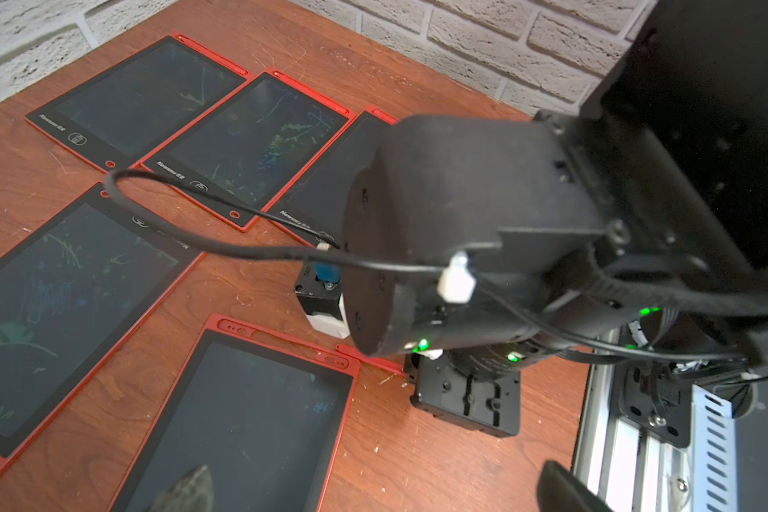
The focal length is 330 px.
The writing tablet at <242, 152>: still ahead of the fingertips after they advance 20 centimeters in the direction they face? yes
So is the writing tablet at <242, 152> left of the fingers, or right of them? left
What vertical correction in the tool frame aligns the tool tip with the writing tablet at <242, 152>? 4.3 centimeters up
